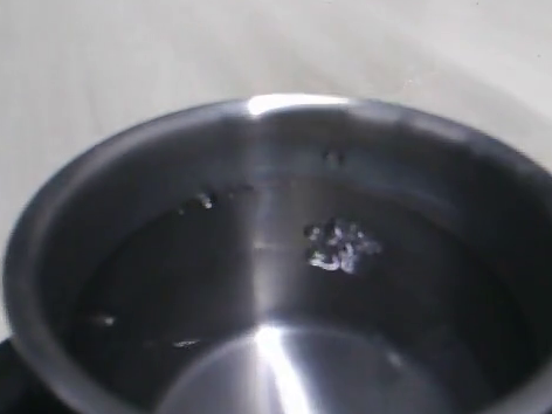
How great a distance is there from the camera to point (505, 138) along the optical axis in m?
0.282

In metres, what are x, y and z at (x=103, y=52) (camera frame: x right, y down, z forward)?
(-0.106, -0.096, 0.350)

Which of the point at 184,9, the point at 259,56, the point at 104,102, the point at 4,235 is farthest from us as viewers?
the point at 184,9

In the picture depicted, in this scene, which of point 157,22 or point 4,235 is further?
point 157,22

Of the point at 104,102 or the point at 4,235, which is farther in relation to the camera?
the point at 104,102

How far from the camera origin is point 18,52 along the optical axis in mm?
343

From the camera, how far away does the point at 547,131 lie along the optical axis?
0.949ft

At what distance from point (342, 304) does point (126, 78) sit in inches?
9.52

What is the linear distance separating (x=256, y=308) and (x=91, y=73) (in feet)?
0.820

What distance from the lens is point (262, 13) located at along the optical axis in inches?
16.80

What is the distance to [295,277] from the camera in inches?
4.57

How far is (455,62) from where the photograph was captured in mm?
361

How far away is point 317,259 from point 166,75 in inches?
9.35

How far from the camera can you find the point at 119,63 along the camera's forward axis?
13.24 inches

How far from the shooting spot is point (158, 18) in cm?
40.6

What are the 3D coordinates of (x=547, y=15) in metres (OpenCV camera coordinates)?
(0.213, -0.150, 0.449)

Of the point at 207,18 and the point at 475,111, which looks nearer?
the point at 475,111

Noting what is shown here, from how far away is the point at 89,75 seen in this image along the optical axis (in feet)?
1.051

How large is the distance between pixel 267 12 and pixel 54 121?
0.697ft

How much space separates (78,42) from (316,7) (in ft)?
0.607

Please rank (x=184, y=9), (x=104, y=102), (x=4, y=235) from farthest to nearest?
(x=184, y=9), (x=104, y=102), (x=4, y=235)

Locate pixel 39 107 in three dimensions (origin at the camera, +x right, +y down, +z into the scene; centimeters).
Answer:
(-11.9, -5.0, 28.7)

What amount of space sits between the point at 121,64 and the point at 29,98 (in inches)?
2.41
